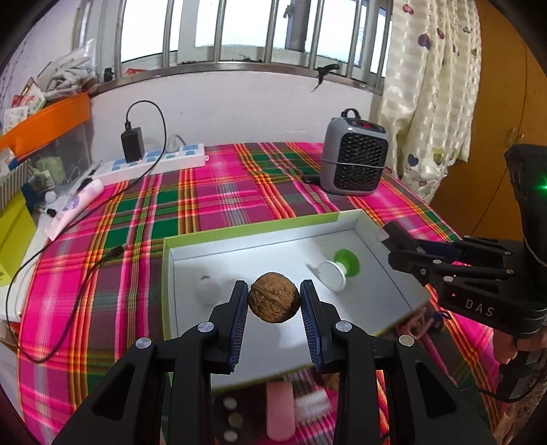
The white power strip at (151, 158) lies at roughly 35.0 cm from the camera.
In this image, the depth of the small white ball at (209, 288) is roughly 17.1 cm.
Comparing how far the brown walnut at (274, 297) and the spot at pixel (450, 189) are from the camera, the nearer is the brown walnut at (274, 297).
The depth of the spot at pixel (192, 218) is 26.7 cm.
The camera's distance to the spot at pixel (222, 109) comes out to 49.0 cm.
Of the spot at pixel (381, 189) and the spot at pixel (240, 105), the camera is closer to the spot at pixel (381, 189).
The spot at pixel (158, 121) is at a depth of 44.6 cm.
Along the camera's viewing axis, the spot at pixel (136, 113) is 40.7 cm out.
